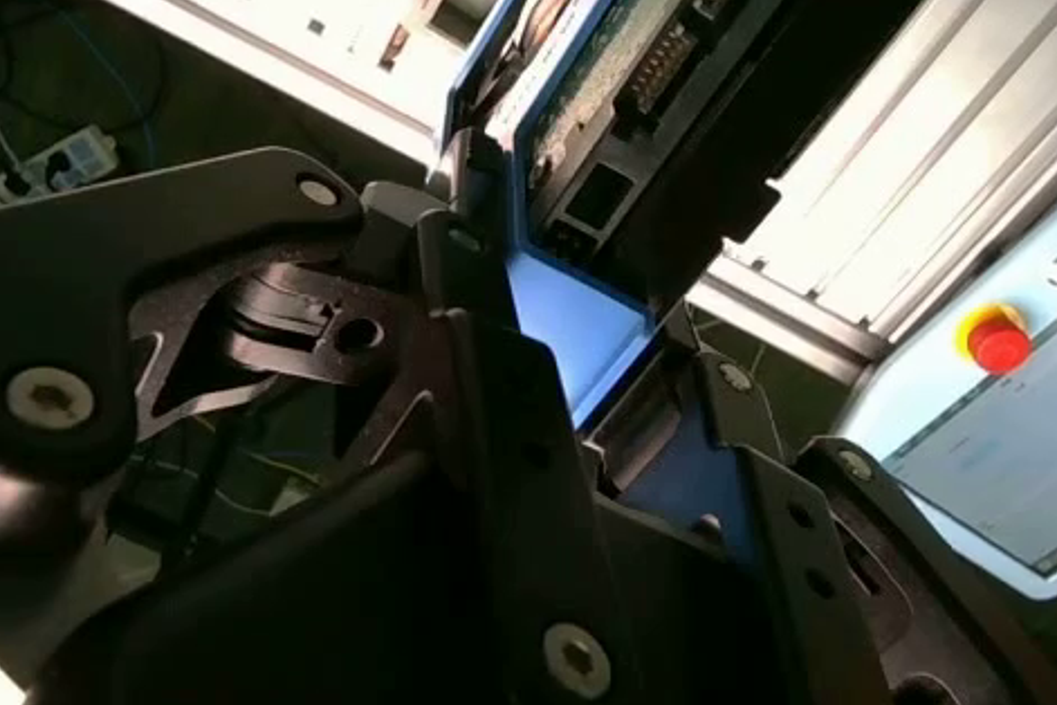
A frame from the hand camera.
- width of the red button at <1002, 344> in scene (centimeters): 3
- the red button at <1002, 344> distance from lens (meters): 0.47
